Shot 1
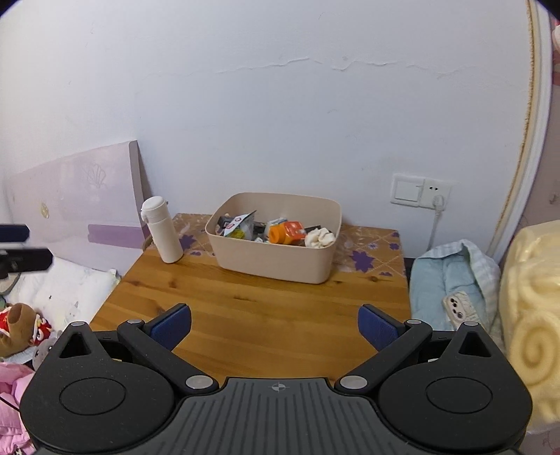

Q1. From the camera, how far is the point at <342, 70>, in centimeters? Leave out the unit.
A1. 49.3

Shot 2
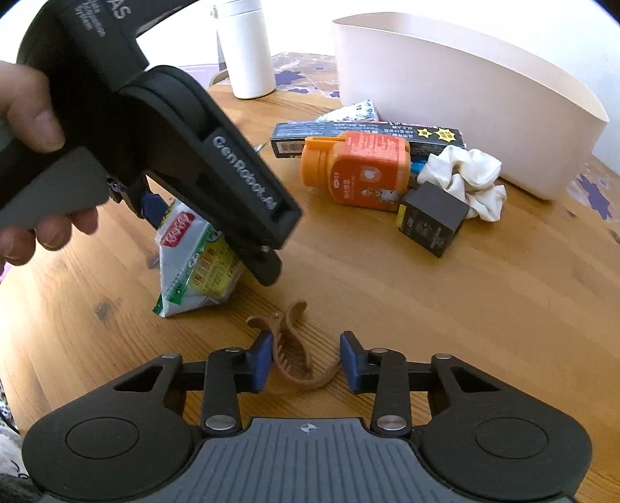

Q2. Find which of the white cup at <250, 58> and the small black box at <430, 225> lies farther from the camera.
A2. white cup

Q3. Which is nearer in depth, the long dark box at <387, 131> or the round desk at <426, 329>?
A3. round desk

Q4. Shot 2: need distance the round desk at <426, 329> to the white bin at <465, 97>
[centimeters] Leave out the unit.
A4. 18.9

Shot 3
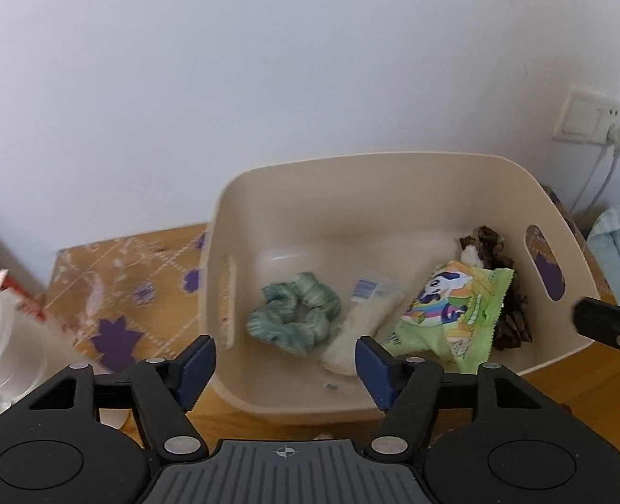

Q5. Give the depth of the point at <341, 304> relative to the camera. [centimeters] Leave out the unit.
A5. 37.0

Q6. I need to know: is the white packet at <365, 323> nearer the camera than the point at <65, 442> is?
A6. no

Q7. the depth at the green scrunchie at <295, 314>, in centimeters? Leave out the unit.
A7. 35.2

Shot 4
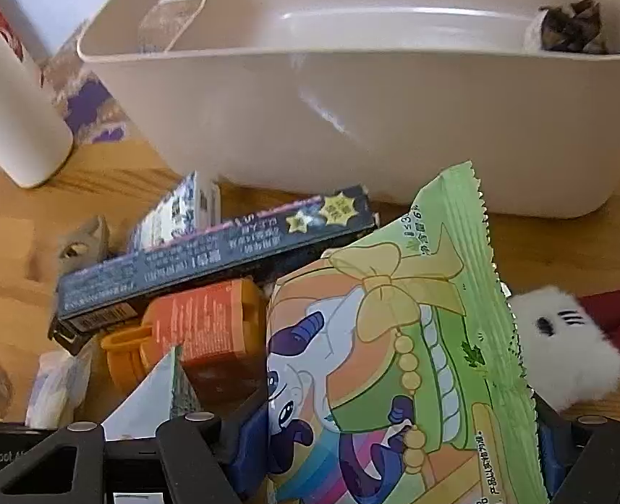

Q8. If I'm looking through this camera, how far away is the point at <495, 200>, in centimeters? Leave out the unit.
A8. 24.4

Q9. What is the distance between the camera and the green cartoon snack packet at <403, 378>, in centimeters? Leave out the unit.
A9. 10.3

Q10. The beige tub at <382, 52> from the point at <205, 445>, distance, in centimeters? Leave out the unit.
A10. 15.5

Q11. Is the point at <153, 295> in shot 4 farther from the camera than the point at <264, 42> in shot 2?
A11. no

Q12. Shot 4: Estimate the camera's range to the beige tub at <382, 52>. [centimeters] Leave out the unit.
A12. 18.8

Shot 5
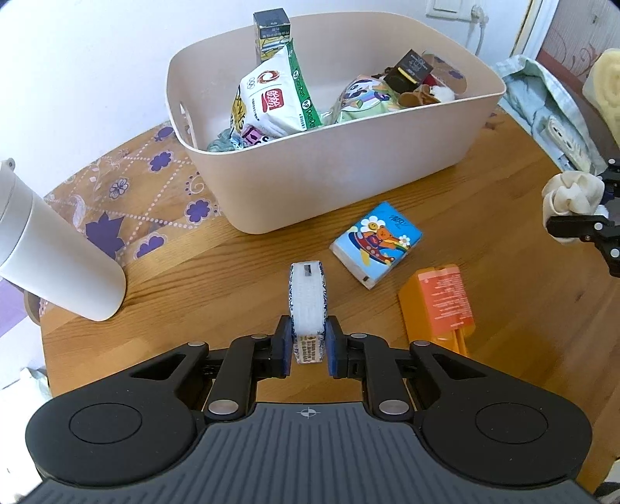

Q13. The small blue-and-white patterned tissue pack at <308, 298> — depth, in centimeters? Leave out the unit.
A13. 13.3

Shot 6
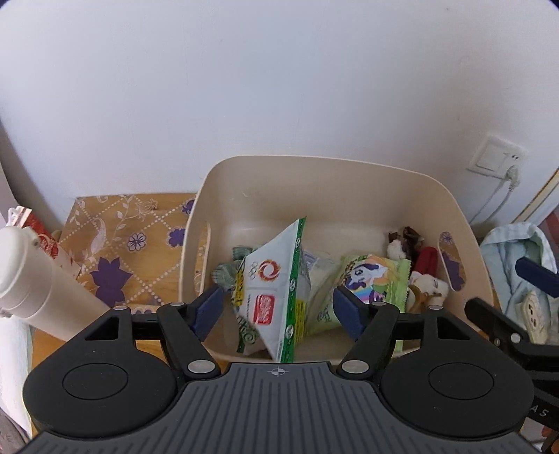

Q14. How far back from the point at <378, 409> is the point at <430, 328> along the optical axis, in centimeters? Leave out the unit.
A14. 3.1

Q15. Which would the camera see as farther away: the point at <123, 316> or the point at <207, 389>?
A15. point at <123, 316>

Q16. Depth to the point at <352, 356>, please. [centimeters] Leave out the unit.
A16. 6.5

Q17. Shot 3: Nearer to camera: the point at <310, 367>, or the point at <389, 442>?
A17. point at <389, 442>

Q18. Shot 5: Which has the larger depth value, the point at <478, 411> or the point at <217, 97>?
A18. point at <217, 97>

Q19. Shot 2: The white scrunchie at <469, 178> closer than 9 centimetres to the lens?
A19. no

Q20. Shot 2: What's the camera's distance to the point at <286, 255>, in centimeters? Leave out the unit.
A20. 19.5

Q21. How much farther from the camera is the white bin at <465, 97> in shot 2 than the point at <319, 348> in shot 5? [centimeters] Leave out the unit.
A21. 4.9

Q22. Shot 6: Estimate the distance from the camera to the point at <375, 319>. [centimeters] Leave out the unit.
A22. 8.8

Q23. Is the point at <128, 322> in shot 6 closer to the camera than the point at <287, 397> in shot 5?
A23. yes

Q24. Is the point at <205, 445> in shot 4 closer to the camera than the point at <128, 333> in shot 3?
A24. yes

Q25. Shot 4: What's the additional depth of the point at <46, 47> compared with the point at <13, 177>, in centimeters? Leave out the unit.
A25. 14.0

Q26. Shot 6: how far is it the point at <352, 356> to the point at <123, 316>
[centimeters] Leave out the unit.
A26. 8.1

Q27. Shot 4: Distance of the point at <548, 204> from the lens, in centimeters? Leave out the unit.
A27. 23.4

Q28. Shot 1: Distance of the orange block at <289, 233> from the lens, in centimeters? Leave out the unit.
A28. 58.0

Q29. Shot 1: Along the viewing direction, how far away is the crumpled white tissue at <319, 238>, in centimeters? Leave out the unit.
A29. 56.4

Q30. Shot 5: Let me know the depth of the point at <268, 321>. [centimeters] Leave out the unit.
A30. 24.6

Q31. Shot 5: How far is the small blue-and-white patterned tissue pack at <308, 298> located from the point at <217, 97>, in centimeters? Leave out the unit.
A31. 30.3

